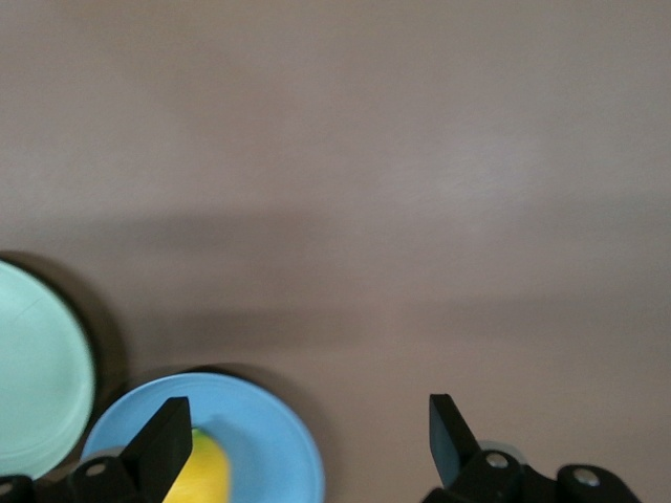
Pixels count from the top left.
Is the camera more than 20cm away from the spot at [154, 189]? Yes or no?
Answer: yes
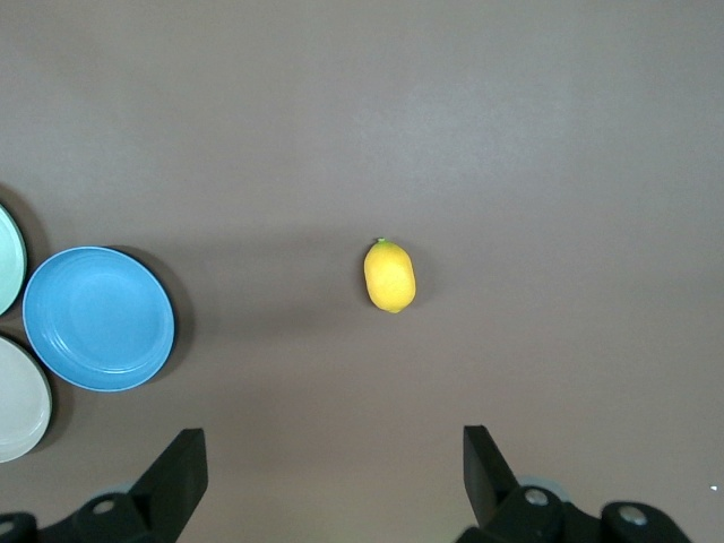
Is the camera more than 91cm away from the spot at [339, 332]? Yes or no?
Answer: no
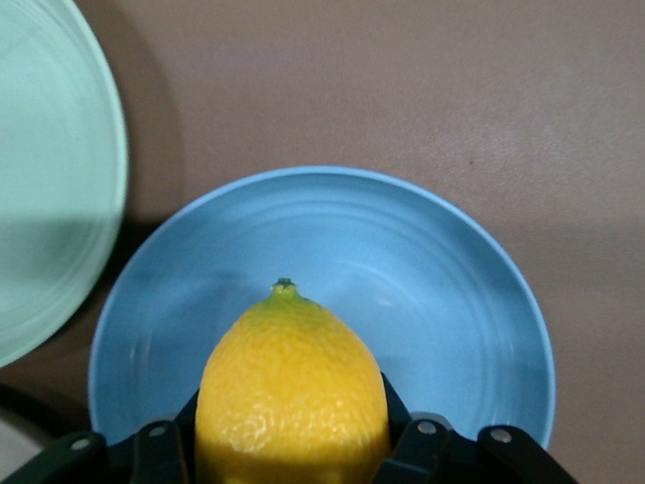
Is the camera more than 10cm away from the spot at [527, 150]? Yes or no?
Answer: yes
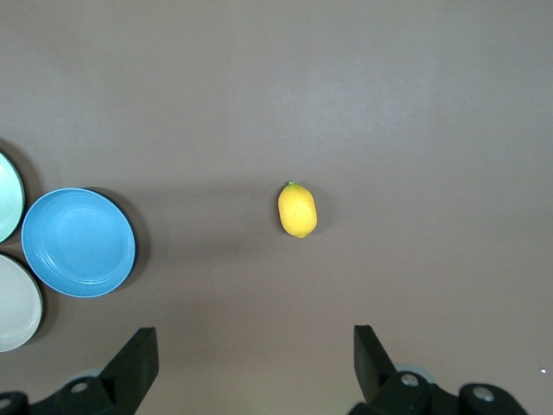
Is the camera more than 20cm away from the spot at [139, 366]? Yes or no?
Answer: no
